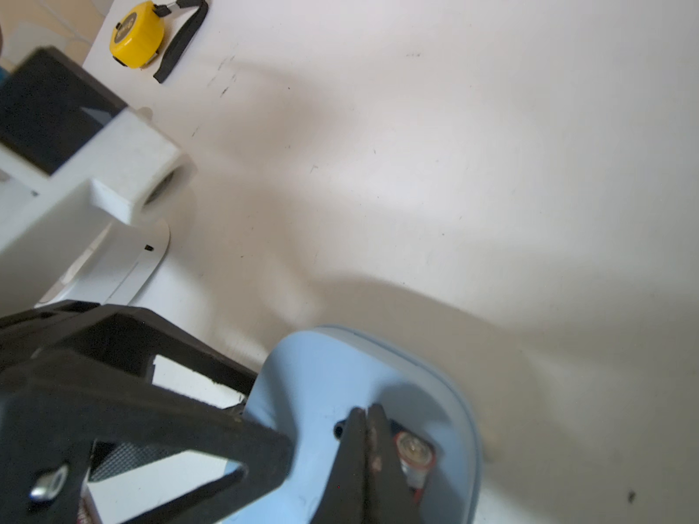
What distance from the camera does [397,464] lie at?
0.07m

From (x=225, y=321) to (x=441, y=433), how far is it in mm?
141

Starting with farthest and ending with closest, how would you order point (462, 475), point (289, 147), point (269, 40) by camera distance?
point (269, 40) > point (289, 147) > point (462, 475)

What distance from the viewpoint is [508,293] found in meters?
0.12

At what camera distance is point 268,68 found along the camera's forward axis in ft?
0.74

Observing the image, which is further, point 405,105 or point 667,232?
point 405,105

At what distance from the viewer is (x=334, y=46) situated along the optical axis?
19.8cm

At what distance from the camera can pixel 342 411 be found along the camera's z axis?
0.11 m

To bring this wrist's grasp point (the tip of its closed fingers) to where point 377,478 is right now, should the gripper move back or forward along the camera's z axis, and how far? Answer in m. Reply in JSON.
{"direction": "back", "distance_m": 0.030}

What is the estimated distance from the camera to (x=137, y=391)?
0.09 meters

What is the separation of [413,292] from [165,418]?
0.10 metres

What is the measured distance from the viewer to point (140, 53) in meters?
0.30

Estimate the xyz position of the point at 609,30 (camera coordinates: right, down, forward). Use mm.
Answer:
(118, -97, 125)

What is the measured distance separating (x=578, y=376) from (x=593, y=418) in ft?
0.04

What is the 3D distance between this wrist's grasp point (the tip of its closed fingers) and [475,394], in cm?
5.2

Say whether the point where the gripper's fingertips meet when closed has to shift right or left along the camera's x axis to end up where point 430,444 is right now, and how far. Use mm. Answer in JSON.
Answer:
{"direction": "right", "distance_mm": 21}

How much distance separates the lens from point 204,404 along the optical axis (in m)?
0.10

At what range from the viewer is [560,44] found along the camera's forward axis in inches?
5.24

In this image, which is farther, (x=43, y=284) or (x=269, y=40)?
(x=269, y=40)

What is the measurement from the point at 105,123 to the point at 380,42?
0.504ft

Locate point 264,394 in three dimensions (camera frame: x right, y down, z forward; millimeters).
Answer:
(-35, 51, 124)

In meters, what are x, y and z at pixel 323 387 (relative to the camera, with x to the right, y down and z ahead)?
(-0.009, 0.044, 0.112)

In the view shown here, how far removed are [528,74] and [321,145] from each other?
0.373 feet

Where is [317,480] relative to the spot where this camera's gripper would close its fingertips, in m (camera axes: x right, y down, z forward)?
(-0.016, 0.025, 0.012)

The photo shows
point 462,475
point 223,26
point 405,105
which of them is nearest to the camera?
point 462,475

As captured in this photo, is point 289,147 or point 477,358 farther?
point 289,147

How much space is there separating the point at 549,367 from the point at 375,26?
0.666 feet
